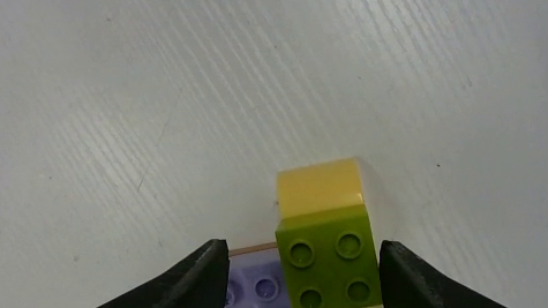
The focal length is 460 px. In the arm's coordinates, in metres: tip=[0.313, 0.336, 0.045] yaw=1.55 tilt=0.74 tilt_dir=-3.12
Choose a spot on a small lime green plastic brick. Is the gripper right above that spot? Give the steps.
Small lime green plastic brick: at (327, 246)
Going straight down, the gripper lands at: (301, 249)
Offset right in the image ~ 0.008 m
Offset up in the image ~ 0.001 m
Image right, in the arm's axes = (cos(yaw), sin(yaw)) = (cos(1.55), sin(1.55)) = (0.021, 1.000)
Image up, in the arm's axes = (-sin(yaw), cos(yaw)) = (-1.000, 0.021)
Move = offset right * image right + offset up * image up = 0.008 * (0.021, 1.000) + 0.001 * (-1.000, 0.021) = (-0.001, 0.008) m
Target = tip + move = (0.313, 0.336) + (-0.001, 0.008) = (0.312, 0.344) m
Distance to move = sqrt((-0.001)**2 + 0.008**2) = 0.008 m
Lined up (within 0.02 m)? 0.008 < 0.02, so yes
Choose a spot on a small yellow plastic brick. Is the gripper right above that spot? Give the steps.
Small yellow plastic brick: at (324, 187)
Going straight down, the gripper lands at: (301, 249)
Offset right in the image ~ 0.008 m
Offset up in the image ~ 0.018 m
Image right, in the arm's axes = (cos(yaw), sin(yaw)) = (cos(1.55), sin(1.55)) = (0.021, 1.000)
Image up, in the arm's axes = (-sin(yaw), cos(yaw)) = (-1.000, 0.021)
Move = offset right * image right + offset up * image up = 0.008 * (0.021, 1.000) + 0.018 * (-1.000, 0.021) = (-0.018, 0.008) m
Target = tip + move = (0.313, 0.336) + (-0.018, 0.008) = (0.295, 0.344) m
Distance to move = sqrt((-0.018)**2 + 0.008**2) = 0.01970 m
Lined up (within 0.02 m)? 0.01970 < 0.02, so yes
